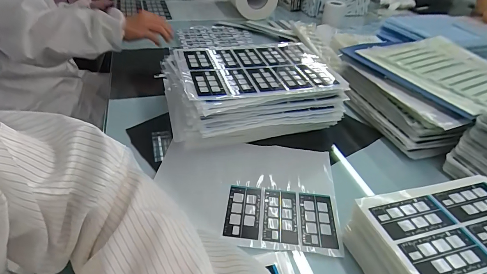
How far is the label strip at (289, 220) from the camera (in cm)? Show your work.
Endpoints: (225, 214), (337, 226)
Physical size: about 15.5 cm
Size in pixels = sqrt((337 - 225)^2 + (226 - 214)^2) = 113 px
Focal length: about 310 px
Depth = focal length * physical size / size in pixels = 310 * 15.5 / 113 = 42.5 cm
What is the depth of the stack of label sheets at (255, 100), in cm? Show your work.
Endpoints: (166, 97), (348, 86)
Physical size: about 35.4 cm
Size in pixels = sqrt((348 - 166)^2 + (97 - 86)^2) = 182 px
Depth = focal length * physical size / size in pixels = 310 * 35.4 / 182 = 60.3 cm
